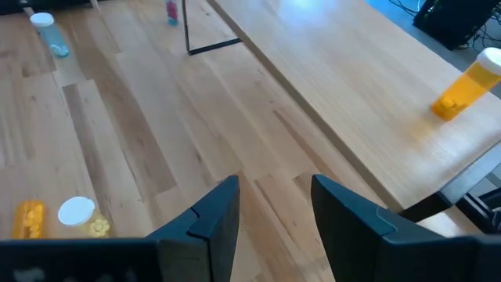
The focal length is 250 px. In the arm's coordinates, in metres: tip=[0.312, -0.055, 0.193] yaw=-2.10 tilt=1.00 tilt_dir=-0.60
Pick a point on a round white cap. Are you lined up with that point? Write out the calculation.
Round white cap: pixel (75, 211)
Spot straight below the gripper: (246, 269)
Gap right in the image: about -0.158 m
Gap up in the image: about 0.033 m
Image right, in the arm's axes = (cos(yaw), sin(yaw)) = (cos(-2.10), sin(-2.10)) = (-0.505, -0.863)
Image up, in the arm's axes = (-sin(yaw), cos(yaw)) = (0.863, -0.505)
Move = gap right * image right + gap up * image up = -0.158 * (-0.505, -0.863) + 0.033 * (0.863, -0.505) = (0.108, 0.120) m
Target = tip + move = (0.312, -0.055) + (0.108, 0.120) = (0.420, 0.065) m
Distance to move = sqrt(0.108^2 + 0.120^2) = 0.161 m
Lined up (within 0.02 m)? 0.161 >= 0.02, so no
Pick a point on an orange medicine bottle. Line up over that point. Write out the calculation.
Orange medicine bottle: pixel (481, 77)
Spot straight below the gripper: (246, 269)
Gap right in the image: about 0.169 m
Gap up in the image: about 0.108 m
Image right, in the arm's axes = (cos(yaw), sin(yaw)) = (cos(-2.10), sin(-2.10)) = (-0.505, -0.863)
Image up, in the arm's axes = (-sin(yaw), cos(yaw)) = (0.863, -0.505)
Move = gap right * image right + gap up * image up = 0.169 * (-0.505, -0.863) + 0.108 * (0.863, -0.505) = (0.008, -0.200) m
Target = tip + move = (0.312, -0.055) + (0.008, -0.200) = (0.320, -0.255) m
Distance to move = sqrt(0.008^2 + (-0.200)^2) = 0.200 m
Lined up before moving (within 0.02 m)? 0.200 >= 0.02, so no
